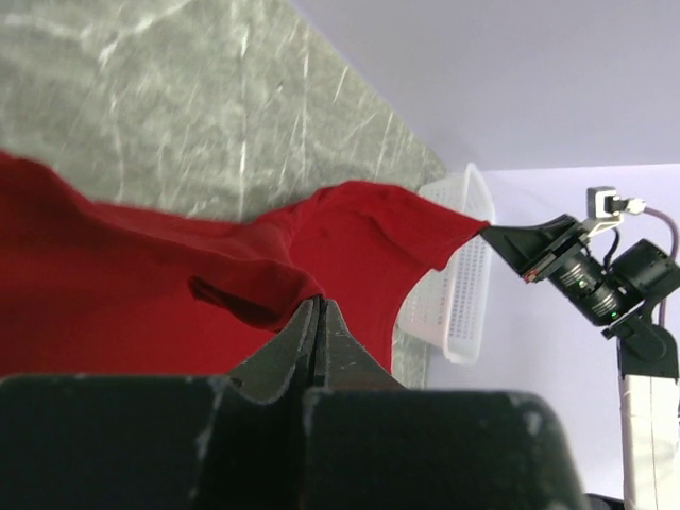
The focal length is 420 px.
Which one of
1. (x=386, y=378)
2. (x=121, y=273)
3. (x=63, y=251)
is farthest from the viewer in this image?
(x=121, y=273)

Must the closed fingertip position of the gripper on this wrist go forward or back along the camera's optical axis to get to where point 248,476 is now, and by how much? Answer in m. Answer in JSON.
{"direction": "back", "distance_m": 0.099}

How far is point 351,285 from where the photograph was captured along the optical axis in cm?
54.8

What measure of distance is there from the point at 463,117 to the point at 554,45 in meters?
0.223

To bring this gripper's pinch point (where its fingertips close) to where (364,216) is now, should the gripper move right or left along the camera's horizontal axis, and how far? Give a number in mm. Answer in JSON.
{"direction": "right", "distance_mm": 40}

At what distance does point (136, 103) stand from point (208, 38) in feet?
0.327

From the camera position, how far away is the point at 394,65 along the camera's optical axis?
0.557m

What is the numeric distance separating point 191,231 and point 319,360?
27.0cm

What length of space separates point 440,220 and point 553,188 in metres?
0.456

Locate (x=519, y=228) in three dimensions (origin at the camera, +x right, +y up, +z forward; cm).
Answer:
(24.1, 3.8, 55.3)

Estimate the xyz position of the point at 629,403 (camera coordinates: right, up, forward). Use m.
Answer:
(0.364, -0.182, 0.514)

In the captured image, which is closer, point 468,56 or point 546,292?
point 468,56

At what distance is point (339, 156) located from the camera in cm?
55.3

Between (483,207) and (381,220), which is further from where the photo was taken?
(483,207)

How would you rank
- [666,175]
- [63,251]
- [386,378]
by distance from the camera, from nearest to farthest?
[386,378] → [63,251] → [666,175]

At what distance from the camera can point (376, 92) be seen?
2.080 feet

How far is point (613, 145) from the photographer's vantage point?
2.362ft

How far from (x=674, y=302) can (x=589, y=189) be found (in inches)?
14.72

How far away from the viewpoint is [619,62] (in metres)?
0.484

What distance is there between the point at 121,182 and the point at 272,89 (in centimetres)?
20.1

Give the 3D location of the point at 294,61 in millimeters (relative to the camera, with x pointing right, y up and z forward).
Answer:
(-49, 220, 462)

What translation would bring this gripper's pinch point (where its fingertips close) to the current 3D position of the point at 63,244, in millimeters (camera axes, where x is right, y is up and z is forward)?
(-168, 26, 111)

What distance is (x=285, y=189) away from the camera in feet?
1.513

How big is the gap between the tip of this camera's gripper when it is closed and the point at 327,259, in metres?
0.363

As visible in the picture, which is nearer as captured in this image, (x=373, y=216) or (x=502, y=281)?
(x=373, y=216)

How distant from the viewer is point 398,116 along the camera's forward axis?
710 millimetres

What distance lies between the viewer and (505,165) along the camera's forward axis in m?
0.898
